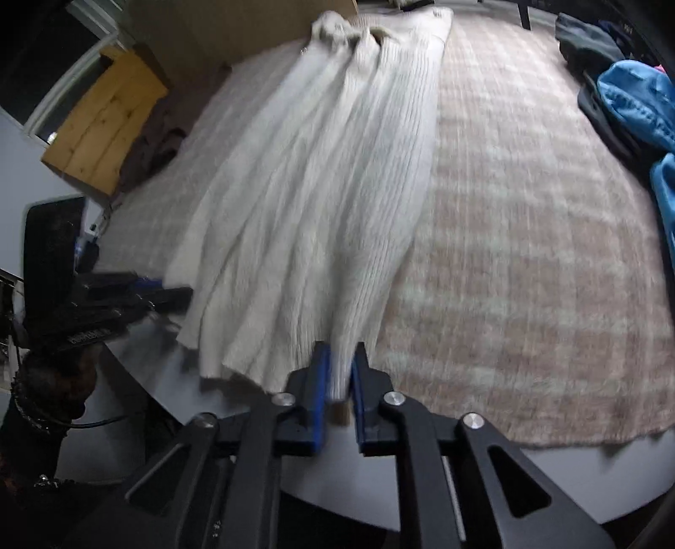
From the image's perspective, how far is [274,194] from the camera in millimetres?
190

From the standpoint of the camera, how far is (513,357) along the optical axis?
110 millimetres

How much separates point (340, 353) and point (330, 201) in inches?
3.81

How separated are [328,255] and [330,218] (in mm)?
25

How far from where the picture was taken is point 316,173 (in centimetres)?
17.3

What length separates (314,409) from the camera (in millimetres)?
76

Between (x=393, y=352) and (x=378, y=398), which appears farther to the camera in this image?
(x=393, y=352)

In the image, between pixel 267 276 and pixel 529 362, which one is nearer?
pixel 529 362

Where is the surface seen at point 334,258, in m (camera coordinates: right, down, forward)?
(-0.001, -0.013, 0.145)

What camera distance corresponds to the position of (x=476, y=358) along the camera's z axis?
0.12 m

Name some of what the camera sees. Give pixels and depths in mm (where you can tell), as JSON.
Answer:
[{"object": "long cream ribbed knit garment", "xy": [321, 169], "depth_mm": 174}, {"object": "grey round table", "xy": [371, 491]}, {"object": "pink plaid blanket", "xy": [527, 232], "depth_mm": 124}, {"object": "brown garment", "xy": [156, 148]}, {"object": "wooden board", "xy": [106, 123]}]

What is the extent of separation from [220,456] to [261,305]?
10.4 cm

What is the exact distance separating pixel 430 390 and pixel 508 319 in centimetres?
5.7

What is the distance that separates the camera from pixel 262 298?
0.16 m

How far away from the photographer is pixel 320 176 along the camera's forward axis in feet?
0.56

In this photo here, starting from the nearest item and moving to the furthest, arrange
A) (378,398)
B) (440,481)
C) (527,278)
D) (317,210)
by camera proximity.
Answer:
(440,481) → (378,398) → (527,278) → (317,210)

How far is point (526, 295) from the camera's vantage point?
0.12 meters

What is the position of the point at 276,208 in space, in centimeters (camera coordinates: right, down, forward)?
(-4.5, -5.5, 18.5)
